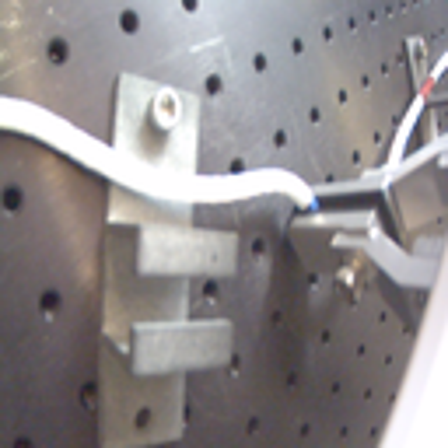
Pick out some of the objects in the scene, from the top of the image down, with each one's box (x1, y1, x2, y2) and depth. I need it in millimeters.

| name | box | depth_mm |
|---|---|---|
| metal bracket | [406, 35, 438, 147] | 218 |
| metal bracket | [98, 74, 238, 448] | 83 |
| metal bolt | [150, 88, 182, 133] | 109 |
| white cable | [0, 98, 318, 210] | 84 |

